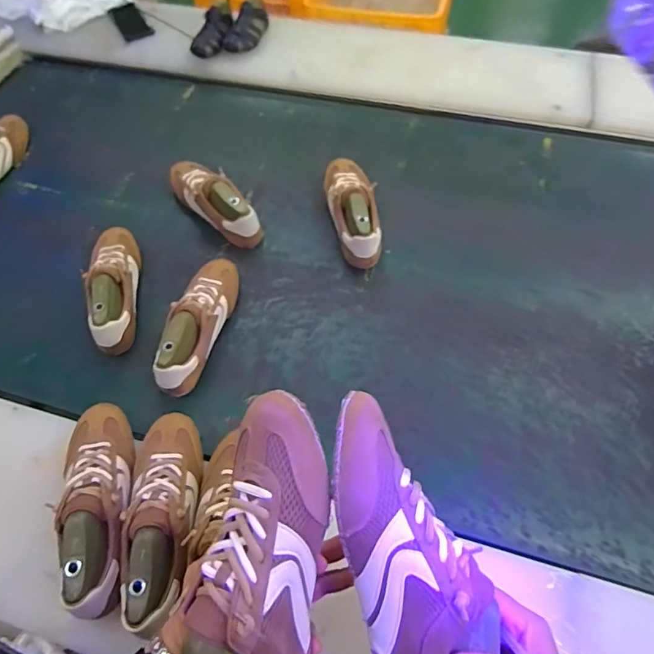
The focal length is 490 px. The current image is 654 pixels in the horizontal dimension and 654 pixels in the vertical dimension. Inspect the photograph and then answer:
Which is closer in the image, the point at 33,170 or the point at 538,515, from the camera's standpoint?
the point at 538,515

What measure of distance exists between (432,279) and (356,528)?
2.060 ft

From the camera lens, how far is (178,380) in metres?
0.702

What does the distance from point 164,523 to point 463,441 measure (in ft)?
1.333

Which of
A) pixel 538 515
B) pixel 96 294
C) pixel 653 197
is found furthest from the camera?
pixel 653 197

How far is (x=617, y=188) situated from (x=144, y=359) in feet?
3.052

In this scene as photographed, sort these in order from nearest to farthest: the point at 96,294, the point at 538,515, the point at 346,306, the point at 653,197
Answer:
the point at 538,515 < the point at 96,294 < the point at 346,306 < the point at 653,197

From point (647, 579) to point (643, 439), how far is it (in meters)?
0.200

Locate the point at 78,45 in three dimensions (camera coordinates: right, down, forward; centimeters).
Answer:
(-63.6, -71.7, 123.6)

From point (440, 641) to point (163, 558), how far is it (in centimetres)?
30.8

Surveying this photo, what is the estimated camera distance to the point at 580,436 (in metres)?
0.728

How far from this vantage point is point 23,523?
1.980ft

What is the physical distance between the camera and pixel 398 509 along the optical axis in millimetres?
336

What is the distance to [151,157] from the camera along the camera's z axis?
1028 mm

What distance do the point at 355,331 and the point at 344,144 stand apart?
46.6 centimetres

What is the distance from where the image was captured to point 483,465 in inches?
26.72

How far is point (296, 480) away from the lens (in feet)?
1.071

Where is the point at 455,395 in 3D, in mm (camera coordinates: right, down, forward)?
(187, 102, 737)

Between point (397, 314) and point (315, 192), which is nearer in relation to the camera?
point (397, 314)

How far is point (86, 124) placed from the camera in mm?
1099

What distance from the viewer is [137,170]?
1.010 meters

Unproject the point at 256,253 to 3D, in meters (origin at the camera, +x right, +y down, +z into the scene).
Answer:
(-0.131, -0.134, 0.897)

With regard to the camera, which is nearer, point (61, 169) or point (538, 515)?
point (538, 515)
